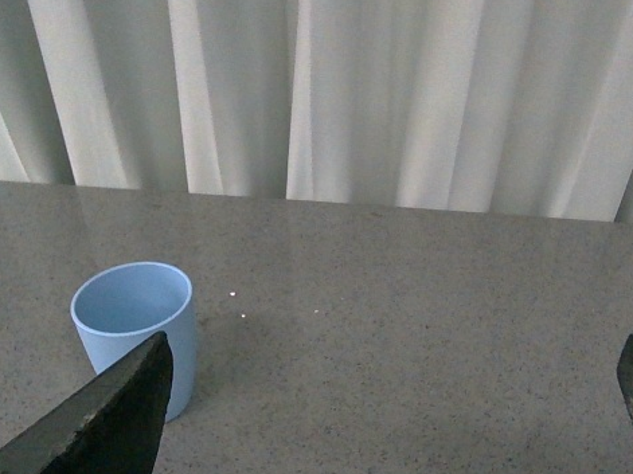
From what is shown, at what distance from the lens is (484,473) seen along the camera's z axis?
1.171ft

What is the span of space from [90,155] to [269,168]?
0.231 m

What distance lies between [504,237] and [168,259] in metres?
0.384

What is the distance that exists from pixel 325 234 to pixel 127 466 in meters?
0.551

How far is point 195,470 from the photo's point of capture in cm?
36.4

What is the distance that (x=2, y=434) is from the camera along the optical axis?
1.290 ft

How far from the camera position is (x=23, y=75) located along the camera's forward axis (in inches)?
26.60

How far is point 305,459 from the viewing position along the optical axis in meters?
0.370

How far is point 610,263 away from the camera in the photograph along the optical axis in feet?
1.888

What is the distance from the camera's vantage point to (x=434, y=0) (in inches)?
21.58

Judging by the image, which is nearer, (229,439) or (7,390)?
(229,439)

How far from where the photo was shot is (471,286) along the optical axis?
21.23 inches

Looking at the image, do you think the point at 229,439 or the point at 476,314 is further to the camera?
the point at 476,314

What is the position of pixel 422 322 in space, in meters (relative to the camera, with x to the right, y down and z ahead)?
(0.098, 0.079, 0.492)

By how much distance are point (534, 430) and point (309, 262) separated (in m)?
0.282

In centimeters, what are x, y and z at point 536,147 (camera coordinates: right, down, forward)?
(27.0, -11.0, 64.3)

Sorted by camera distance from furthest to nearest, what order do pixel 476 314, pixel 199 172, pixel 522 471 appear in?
pixel 199 172 → pixel 476 314 → pixel 522 471

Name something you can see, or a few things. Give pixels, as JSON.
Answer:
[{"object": "blue cup", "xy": [136, 333]}]
